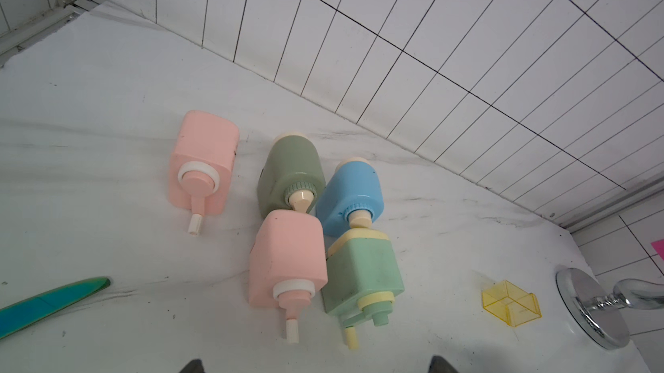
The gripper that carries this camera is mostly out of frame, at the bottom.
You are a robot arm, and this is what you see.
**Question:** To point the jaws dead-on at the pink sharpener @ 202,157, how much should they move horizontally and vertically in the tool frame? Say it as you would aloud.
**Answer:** left: nine centimetres, up: two centimetres

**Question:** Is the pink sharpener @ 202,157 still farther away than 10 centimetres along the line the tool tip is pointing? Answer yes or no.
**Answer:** yes

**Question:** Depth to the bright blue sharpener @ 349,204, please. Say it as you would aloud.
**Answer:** thirty centimetres

